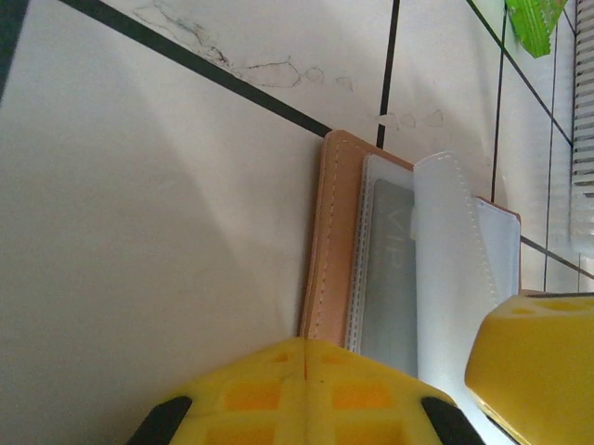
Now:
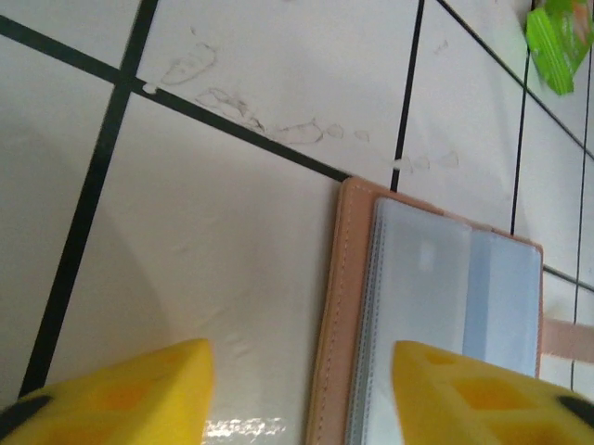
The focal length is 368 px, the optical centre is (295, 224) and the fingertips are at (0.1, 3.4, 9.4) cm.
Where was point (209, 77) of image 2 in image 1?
out of view
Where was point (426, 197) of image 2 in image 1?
[412, 158]
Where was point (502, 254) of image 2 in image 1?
[487, 220]
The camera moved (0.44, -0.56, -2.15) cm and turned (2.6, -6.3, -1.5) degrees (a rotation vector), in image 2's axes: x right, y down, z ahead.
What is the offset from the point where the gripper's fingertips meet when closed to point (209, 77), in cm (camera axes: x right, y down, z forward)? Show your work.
Same point in image 1: out of view, so can't triangulate
Depth ~ 10.1 cm
Right of the camera = (x - centre x) * depth / focal length = (209 - 295) * 10.1 / 368 = -2.4 cm
Down from the camera = (y - centre y) * depth / focal length = (77 - 224) * 10.1 / 368 = -4.0 cm
From the fingertips = (right, down, depth) - fingertips = (-2.4, -4.0, 10.1) - (0.1, 3.4, 9.4) = (-2.5, -7.4, 0.7) cm
Between the fingers? no
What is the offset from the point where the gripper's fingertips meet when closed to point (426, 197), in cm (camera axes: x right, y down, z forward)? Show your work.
Same point in image 1: (412, 158)
Lens distortion: small
Corrected for the turn = (412, 158) rotated by (-2.6, 6.3, 1.5) degrees = (459, 176)
Shift in x = 459 - 426 = 33 px
Pixels from centre = 459 - 295 = 164 px
Depth = (focal length * move right - pixels from centre * move ahead) / shift = (368 * 0.44 - 164 * (-2.15)) / 33 = (161.92 - (-352.6)) / 33 = 514.52 / 33 = 15.6 cm
Right of the camera = (x - centre x) * depth / focal length = (426 - 295) * 15.6 / 368 = 5.6 cm
Down from the camera = (y - centre y) * depth / focal length = (197 - 224) * 15.6 / 368 = -1.1 cm
From the fingertips = (right, down, depth) - fingertips = (5.6, -1.1, 15.6) - (0.1, 3.4, 9.4) = (5.5, -4.5, 6.2) cm
Between the fingers? no
